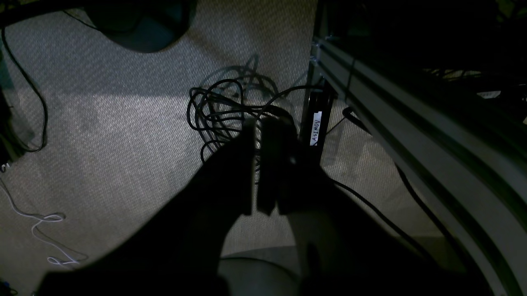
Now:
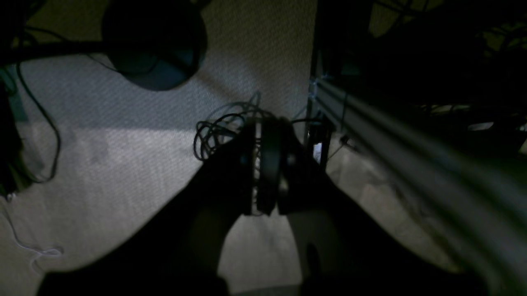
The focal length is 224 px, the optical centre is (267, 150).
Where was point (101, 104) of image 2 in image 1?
[85, 67]
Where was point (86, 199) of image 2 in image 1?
[82, 167]
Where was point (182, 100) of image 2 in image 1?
[172, 63]
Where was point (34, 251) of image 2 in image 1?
[35, 218]
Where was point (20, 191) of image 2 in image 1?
[14, 160]
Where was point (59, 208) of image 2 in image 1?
[56, 176]
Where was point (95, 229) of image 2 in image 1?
[94, 196]
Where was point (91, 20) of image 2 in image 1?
out of view
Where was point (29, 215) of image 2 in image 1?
[26, 183]
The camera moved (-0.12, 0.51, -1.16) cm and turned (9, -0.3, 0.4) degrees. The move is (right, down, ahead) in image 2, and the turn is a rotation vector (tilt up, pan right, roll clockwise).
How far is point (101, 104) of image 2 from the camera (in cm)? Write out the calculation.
In image 1: (85, 67)
Lens distortion: small
With the camera's turn undone = (85, 67) rotated by (-9, 0.3, -0.4) degrees = (94, 107)
Parallax in x = 94 - 101 = -7 px, too small to triangulate
Depth ~ 27.5 cm
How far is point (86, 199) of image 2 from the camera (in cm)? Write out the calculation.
In image 1: (82, 167)
Lens distortion: small
With the camera's turn undone = (82, 167) rotated by (-9, 0.3, -0.4) degrees = (80, 204)
Parallax in x = 80 - 86 = -6 px, too small to triangulate
Depth ~ 32.9 cm
